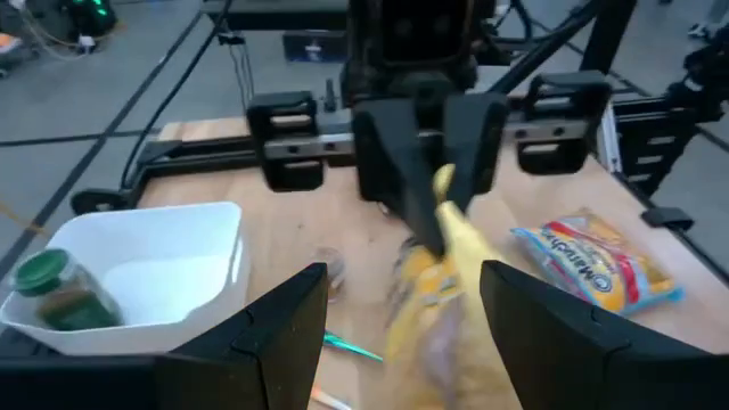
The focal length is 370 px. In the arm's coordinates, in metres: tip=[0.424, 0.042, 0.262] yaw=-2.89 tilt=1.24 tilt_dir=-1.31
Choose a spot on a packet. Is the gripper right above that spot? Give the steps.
Packet: pixel (427, 308)
Spot straight below the gripper: (400, 352)
Error right in the picture ~ 0.010 m
Error up in the picture ~ 0.009 m
Picture right, in the arm's axes = (cos(yaw), sin(yaw)) = (cos(-2.89), sin(-2.89)) = (-0.969, -0.249)
Picture up, in the arm's axes = (-sin(yaw), cos(yaw)) = (0.249, -0.969)
Move = error right * picture right + error up * picture up = 0.010 * (-0.969, -0.249) + 0.009 * (0.249, -0.969) = (-0.007, -0.011) m
Target = tip + move = (0.424, 0.042) + (-0.007, -0.011) = (0.417, 0.031) m
Length of the move = sqrt((-0.007)**2 + (-0.011)**2) = 0.013 m
Lined up (within 0.02 m)? 0.013 < 0.02, so yes
